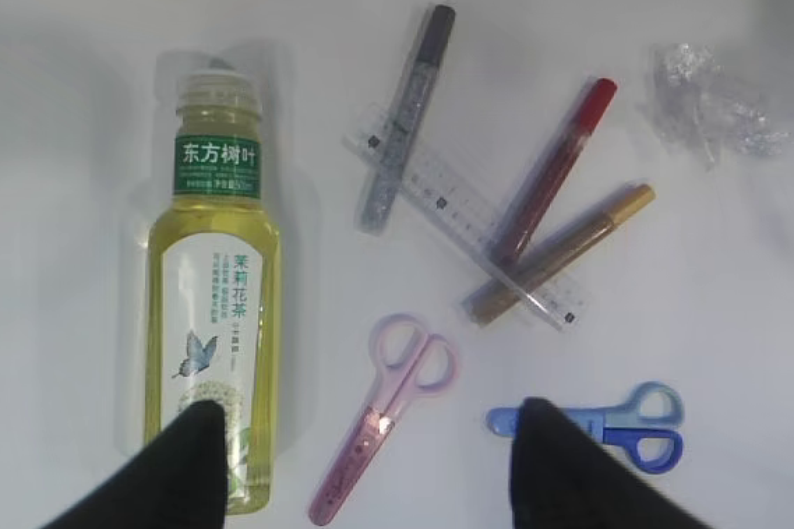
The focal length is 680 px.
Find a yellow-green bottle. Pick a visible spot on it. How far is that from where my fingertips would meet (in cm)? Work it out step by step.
Where the fingertips would meet: pixel (373, 468), depth ≈ 12.0 cm
Yellow-green bottle: pixel (212, 337), depth ≈ 30.4 cm
Forward = object depth − fingertip depth = 30.4 − 12.0 = 18.4 cm
Right of the fingertips ≈ -6.7 cm
Down from the fingertips ≈ -0.4 cm
Straight-line distance = √(forward² + right² + down²) = √(18.4² + (-6.7)² + (-0.4)²) = 19.6 cm
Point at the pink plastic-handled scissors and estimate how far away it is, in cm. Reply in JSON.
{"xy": [399, 385], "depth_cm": 38.5}
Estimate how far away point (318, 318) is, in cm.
37.7
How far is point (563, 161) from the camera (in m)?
0.39
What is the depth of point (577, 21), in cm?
40.1
